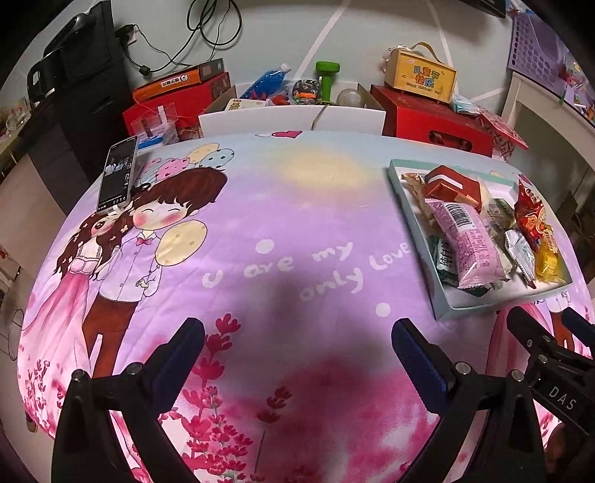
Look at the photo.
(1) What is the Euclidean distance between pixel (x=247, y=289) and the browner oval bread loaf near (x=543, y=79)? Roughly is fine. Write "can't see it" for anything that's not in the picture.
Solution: can't see it
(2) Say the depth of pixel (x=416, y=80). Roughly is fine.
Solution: The image puts pixel (x=416, y=80) at a depth of 45 centimeters.
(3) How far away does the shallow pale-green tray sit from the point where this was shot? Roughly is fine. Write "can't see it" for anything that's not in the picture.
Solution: As far as I can tell, the shallow pale-green tray is 16 centimeters from the camera.
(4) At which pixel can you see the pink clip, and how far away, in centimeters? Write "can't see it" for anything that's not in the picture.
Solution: can't see it
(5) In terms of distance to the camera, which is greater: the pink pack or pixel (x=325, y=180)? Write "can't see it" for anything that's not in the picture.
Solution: Given the pink pack and pixel (x=325, y=180), the farther one from the lens is pixel (x=325, y=180).
